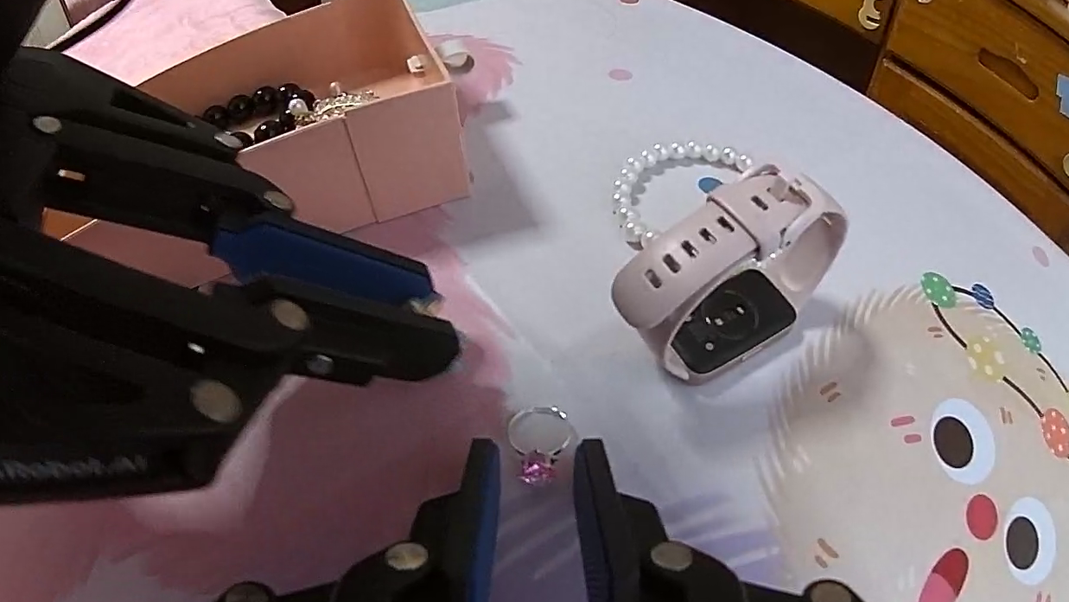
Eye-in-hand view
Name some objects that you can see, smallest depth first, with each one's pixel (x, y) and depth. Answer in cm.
pink smartwatch: [708, 292]; 10.8 cm
white pearl bracelet: [628, 184]; 18.6 cm

